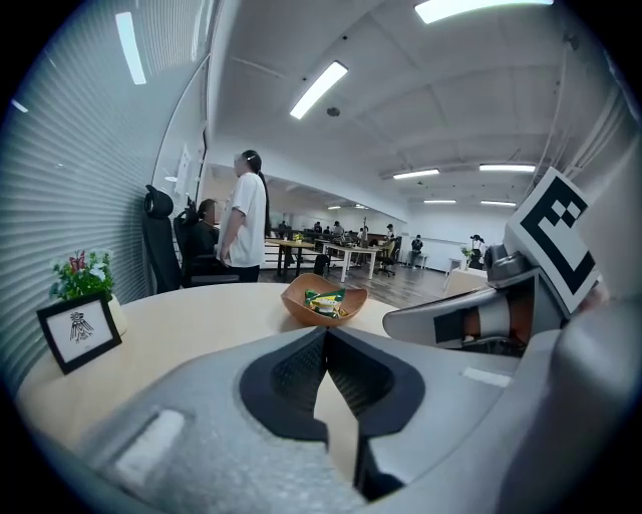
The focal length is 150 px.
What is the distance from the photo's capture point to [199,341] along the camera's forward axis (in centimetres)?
23.8

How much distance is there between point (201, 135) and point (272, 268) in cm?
282.8

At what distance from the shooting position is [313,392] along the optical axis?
0.265 ft

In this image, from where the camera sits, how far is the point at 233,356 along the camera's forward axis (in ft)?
0.200

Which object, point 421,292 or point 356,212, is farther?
point 356,212

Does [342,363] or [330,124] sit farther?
[330,124]

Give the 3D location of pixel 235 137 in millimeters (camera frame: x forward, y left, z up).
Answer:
(2318, 1739, 2322)

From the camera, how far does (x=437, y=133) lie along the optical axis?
2207 millimetres

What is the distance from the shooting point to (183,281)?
1103 mm

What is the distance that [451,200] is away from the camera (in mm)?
4479

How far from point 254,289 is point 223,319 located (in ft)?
0.739

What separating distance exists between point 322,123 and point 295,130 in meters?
0.645

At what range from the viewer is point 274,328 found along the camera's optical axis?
0.345 metres

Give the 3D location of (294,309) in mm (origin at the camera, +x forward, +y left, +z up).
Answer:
(322, 63, -124)

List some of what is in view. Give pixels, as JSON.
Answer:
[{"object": "brown wooden bowl", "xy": [298, 302]}]

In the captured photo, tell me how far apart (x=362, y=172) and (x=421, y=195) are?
2.743 m

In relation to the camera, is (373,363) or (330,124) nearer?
(373,363)

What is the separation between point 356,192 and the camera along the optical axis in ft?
13.916
